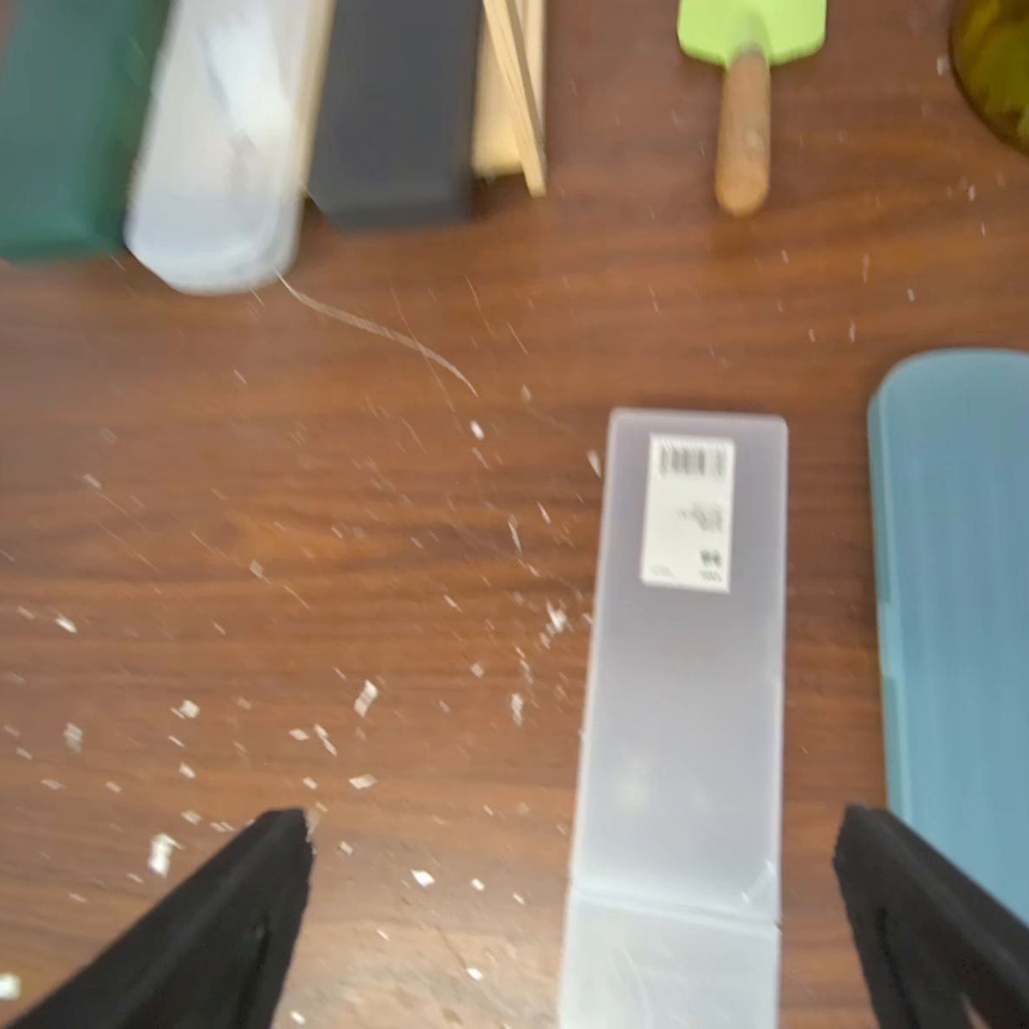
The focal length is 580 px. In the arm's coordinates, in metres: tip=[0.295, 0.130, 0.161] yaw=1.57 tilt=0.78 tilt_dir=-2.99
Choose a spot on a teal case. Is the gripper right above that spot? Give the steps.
Teal case: at (1001, 640)
Spot straight below the gripper: (604, 769)
Gap right in the picture ≈ 0.146 m
Gap up in the picture ≈ 0.043 m
Picture right, in the arm's axes = (cos(yaw), sin(yaw)) = (cos(1.57), sin(1.57)) = (0.001, 1.000)
Picture up, in the arm's axes = (-sin(yaw), cos(yaw)) = (-1.000, 0.001)
Move = gap right × picture right + gap up × picture up = 0.146 × (0.001, 1.000) + 0.043 × (-1.000, 0.001) = (-0.043, 0.146) m
Target = tip + move = (0.295, 0.130) + (-0.043, 0.146) = (0.252, 0.276) m
Length of the move = √((-0.043)² + 0.146²) = 0.152 m
Lined up (within 0.02 m)? 0.152 ≥ 0.02, so no
